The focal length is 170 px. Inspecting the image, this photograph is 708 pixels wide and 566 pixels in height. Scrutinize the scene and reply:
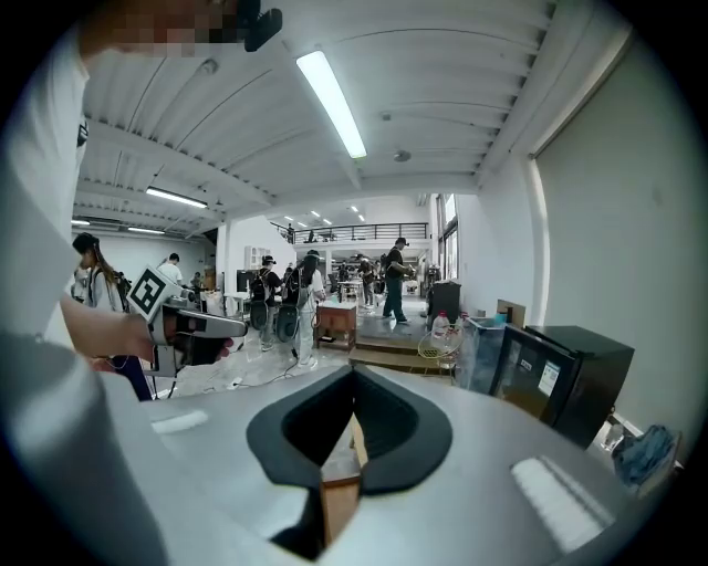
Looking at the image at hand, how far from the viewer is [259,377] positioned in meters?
1.740

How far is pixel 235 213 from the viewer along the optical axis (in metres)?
3.468

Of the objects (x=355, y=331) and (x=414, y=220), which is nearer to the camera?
(x=355, y=331)

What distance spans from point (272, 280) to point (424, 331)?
9.153ft

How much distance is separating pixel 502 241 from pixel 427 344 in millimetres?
1766

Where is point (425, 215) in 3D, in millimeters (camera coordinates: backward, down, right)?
(-4925, -2208, 2291)

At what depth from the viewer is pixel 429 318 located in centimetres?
292.1

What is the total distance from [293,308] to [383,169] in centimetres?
243.1

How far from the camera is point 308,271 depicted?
83.74 inches

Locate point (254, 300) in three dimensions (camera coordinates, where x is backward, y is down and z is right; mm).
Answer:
(-2491, 271, -1614)

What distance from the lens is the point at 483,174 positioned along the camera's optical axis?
1.719 m

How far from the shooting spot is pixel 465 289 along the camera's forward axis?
2.987 m

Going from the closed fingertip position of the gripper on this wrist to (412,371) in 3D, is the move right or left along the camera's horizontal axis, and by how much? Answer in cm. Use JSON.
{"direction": "right", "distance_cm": 75.2}

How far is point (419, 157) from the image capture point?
6.152 feet

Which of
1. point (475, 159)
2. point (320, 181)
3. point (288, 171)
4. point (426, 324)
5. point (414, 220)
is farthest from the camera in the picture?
point (414, 220)

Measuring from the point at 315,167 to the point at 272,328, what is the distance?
104.82 inches

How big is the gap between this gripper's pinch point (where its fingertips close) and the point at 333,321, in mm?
2567

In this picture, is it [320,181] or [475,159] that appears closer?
[475,159]

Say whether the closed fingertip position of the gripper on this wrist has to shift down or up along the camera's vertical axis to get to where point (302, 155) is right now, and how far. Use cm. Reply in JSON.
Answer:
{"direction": "up", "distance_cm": 180.6}

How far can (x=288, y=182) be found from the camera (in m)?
2.623

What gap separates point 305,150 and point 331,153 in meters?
0.339

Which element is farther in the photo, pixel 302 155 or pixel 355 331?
pixel 355 331

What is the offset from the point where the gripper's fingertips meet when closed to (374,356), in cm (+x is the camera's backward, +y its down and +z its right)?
(-215.6, 98.8, 29.7)

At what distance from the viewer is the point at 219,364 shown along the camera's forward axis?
1848 millimetres

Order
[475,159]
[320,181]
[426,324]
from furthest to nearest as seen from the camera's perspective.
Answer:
[426,324]
[320,181]
[475,159]

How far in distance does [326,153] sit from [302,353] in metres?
2.735

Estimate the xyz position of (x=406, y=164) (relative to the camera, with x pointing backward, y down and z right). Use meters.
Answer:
(-2.059, -1.727, 0.757)
